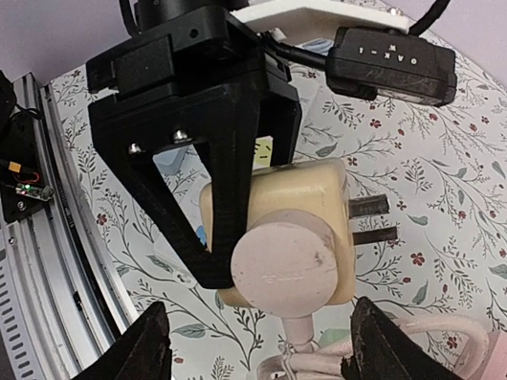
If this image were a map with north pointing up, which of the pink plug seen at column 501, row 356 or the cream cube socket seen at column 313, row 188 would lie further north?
the cream cube socket
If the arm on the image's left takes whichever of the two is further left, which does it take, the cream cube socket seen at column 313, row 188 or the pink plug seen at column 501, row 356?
the cream cube socket
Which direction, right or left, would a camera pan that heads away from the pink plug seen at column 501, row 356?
left
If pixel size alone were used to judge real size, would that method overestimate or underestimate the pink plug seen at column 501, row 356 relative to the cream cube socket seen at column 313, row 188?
underestimate
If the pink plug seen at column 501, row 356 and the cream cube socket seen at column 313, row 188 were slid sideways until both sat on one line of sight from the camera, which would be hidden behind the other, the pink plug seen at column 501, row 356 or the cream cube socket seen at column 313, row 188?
the pink plug
